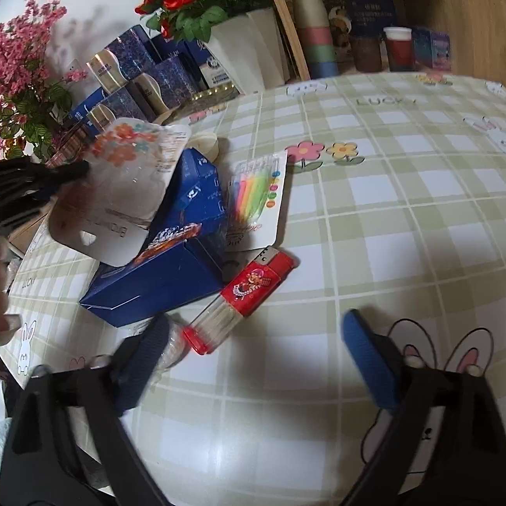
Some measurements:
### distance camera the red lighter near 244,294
about 15 cm

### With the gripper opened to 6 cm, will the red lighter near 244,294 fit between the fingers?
yes

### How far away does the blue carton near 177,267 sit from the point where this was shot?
about 14 cm

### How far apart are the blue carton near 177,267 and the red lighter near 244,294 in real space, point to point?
about 4 cm

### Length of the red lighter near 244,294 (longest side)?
about 8 cm

